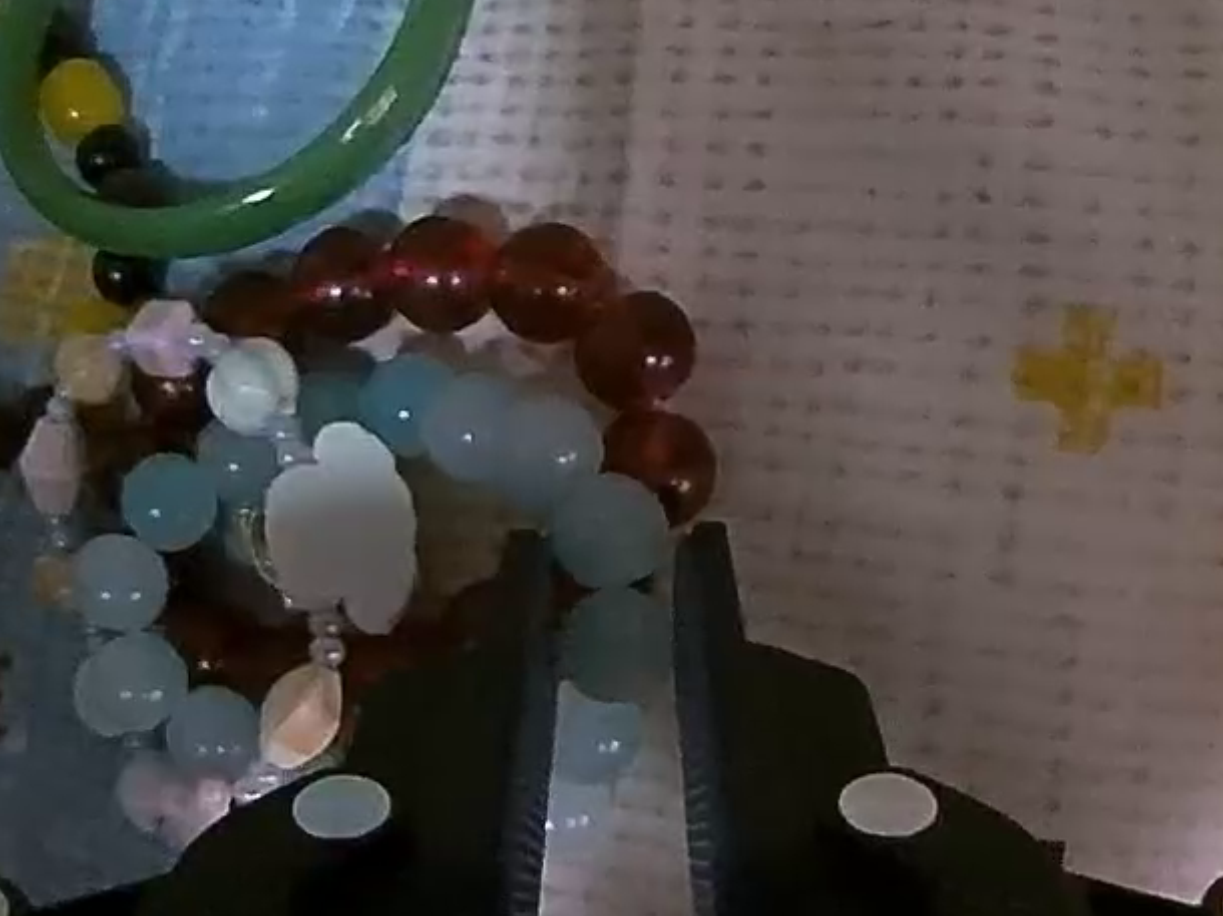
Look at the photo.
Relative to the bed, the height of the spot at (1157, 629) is 0 millimeters.
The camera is 132 millimeters above the bed.
